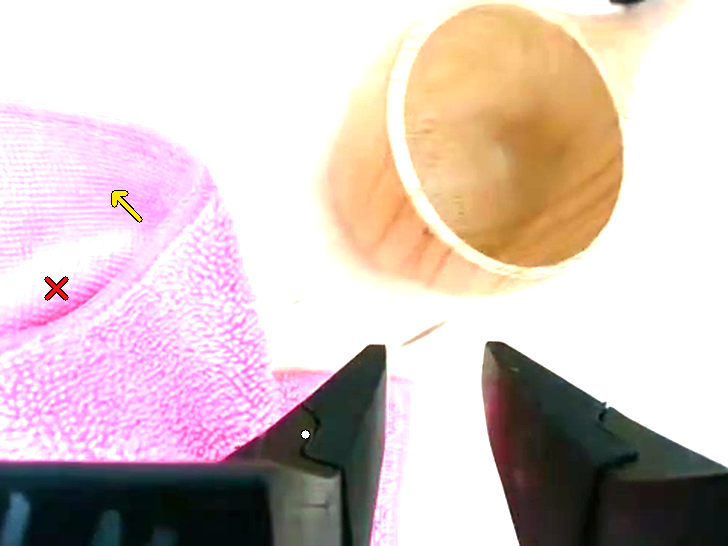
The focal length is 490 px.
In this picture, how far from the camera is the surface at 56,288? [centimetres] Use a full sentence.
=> The depth at the surface at 56,288 is 13.3 centimetres.
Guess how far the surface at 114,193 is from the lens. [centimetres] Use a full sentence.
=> The distance between the lens and the surface at 114,193 is 15.3 centimetres.
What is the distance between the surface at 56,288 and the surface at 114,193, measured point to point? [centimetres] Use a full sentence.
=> Between the surface at 56,288 and the surface at 114,193, the distance is 3.5 centimetres.
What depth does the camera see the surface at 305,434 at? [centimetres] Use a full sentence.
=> The surface at 305,434 sits 6.4 centimetres from the camera.
